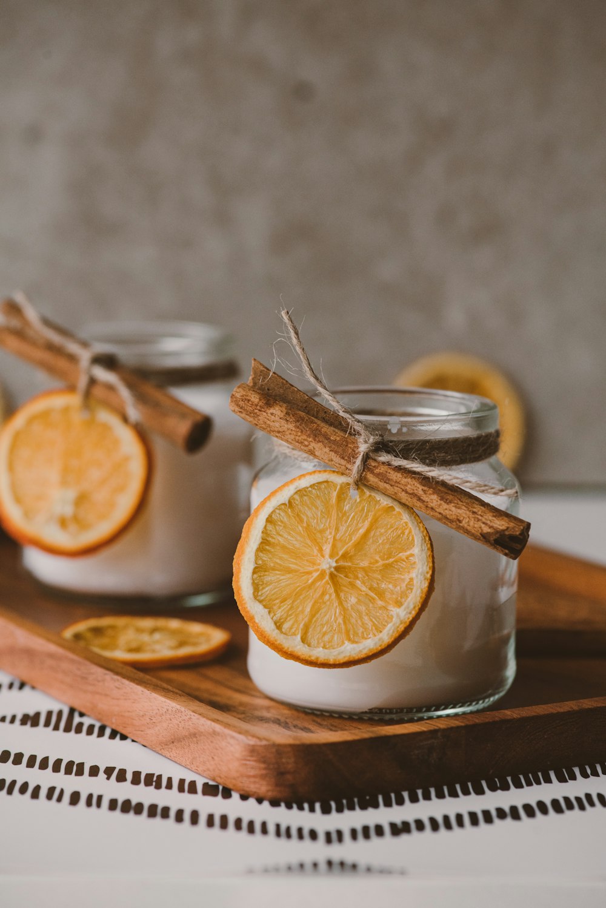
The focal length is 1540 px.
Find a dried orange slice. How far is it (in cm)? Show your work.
Location: (331, 570)
Edges: (234, 565), (431, 577)
Apparent size = √((431 - 234)² + (577 - 565)²) = 197 px
Physical size ≈ 5.3 cm
Depth = focal length × physical size / apparent size = 1540 × 5.3 / 197 = 41.4 cm
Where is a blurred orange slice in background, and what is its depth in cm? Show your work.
Location: (150, 640)
Edges: (61, 633), (226, 646)
Apparent size = √((226 - 61)² + (646 - 633)²) = 166 px
Physical size ≈ 5.3 cm
Depth = focal length × physical size / apparent size = 1540 × 5.3 / 166 = 49.2 cm
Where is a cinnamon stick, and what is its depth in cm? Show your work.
Location: (385, 477)
Edges: (236, 388), (524, 546)
Apparent size = √((524 - 236)² + (546 - 388)²) = 328 px
Physical size ≈ 8.9 cm
Depth = focal length × physical size / apparent size = 1540 × 8.9 / 328 = 41.8 cm
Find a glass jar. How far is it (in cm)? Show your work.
Location: (455, 606)
Edges: (400, 718), (439, 391)
Apparent size = √((439 - 400)² + (718 - 391)²) = 329 px
Physical size ≈ 9.1 cm
Depth = focal length × physical size / apparent size = 1540 × 9.1 / 329 = 42.6 cm
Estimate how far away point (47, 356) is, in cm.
54.7
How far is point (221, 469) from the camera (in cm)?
54.3
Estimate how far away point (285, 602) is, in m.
0.415
